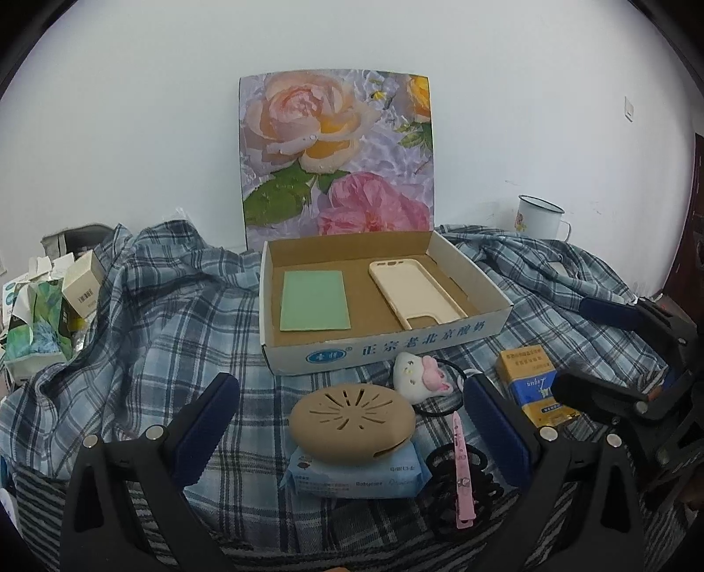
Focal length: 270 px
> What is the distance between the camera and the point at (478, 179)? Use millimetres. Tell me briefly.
The range from the camera to the point at (478, 179) is 469 millimeters.
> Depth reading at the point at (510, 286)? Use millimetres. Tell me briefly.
The point at (510, 286) appears at a camera distance of 325 millimeters.
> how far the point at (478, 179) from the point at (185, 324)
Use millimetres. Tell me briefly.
The distance from the point at (478, 179) to the point at (185, 324) is 550 millimeters.
